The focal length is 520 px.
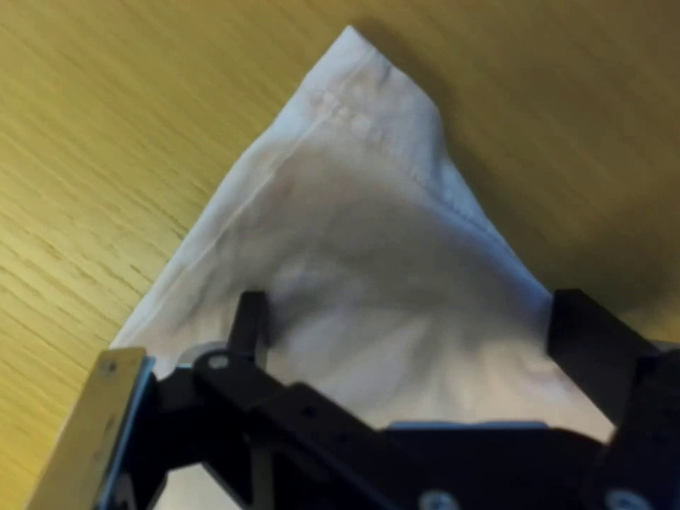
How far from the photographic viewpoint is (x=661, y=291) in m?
0.165

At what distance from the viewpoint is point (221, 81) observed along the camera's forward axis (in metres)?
0.140

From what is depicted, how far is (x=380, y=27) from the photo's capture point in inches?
5.40

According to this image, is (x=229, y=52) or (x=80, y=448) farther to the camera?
(x=229, y=52)

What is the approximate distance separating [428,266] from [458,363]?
34 mm

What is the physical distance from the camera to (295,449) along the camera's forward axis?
0.277 feet

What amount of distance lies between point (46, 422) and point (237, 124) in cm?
12.0

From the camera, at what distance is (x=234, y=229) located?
0.482ft

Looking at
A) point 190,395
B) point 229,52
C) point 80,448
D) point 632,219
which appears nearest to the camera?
point 80,448

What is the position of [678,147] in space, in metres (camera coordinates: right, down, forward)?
(0.095, -0.030, 0.151)

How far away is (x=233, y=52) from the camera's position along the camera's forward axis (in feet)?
0.451

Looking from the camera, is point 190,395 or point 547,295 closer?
point 190,395

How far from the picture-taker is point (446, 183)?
14.6cm

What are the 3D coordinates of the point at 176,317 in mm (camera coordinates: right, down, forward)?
(-50, 19, 155)

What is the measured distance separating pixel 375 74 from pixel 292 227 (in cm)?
4.7

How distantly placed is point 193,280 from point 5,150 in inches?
2.52

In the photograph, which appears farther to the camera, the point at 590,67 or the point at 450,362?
the point at 450,362

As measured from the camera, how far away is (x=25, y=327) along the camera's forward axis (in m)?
0.160

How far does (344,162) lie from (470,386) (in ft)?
0.269

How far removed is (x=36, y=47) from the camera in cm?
13.5

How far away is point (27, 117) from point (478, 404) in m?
0.159

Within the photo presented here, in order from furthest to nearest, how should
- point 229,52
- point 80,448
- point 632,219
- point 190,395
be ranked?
1. point 632,219
2. point 229,52
3. point 190,395
4. point 80,448

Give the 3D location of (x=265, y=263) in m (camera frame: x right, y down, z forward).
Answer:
(-0.022, 0.003, 0.151)
